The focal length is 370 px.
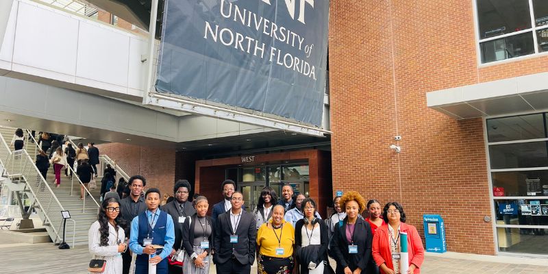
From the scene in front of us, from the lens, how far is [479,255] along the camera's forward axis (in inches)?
395

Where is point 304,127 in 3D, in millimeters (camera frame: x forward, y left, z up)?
(11039, -901, 294)

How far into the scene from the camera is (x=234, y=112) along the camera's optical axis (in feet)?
28.8

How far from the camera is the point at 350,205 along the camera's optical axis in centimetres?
486

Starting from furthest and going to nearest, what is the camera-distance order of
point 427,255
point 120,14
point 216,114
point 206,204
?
1. point 120,14
2. point 427,255
3. point 216,114
4. point 206,204

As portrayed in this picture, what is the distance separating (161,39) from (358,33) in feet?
25.4

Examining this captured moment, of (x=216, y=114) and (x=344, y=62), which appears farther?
(x=344, y=62)

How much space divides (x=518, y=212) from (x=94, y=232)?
10.2m

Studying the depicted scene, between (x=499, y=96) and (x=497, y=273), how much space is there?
3.87 m

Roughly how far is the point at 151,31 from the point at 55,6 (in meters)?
1.97

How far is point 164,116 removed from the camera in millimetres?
15562

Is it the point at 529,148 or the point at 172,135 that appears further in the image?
the point at 172,135

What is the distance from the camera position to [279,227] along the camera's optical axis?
197 inches

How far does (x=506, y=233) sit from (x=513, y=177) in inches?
58.8

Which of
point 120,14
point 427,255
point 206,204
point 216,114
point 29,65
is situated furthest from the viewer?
point 120,14

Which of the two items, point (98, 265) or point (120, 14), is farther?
point (120, 14)

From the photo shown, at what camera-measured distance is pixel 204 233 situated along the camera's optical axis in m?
5.00

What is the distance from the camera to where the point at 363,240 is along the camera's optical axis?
4.78 m

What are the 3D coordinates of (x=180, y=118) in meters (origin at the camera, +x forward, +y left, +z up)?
(16.16, 4.05, 0.82)

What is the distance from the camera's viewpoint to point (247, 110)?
930 centimetres

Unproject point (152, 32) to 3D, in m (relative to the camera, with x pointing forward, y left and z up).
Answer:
(7.67, 2.50, 2.15)

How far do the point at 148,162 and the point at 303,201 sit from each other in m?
17.4

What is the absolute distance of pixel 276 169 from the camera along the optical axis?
17672 mm
